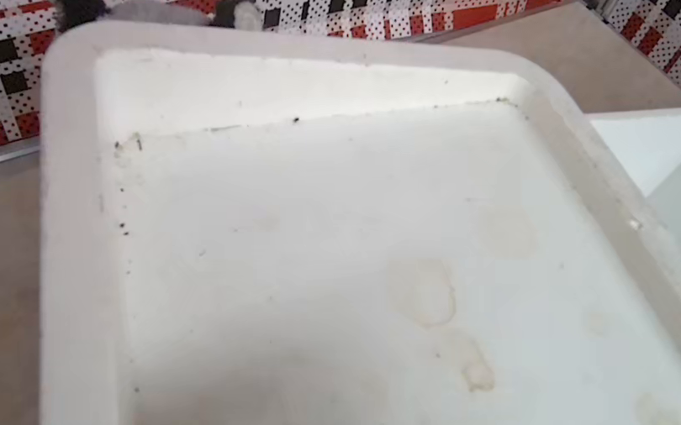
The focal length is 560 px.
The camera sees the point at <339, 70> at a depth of 20 centimeters.
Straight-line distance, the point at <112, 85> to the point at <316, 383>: 10 centimeters.
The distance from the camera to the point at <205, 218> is 16 centimeters.
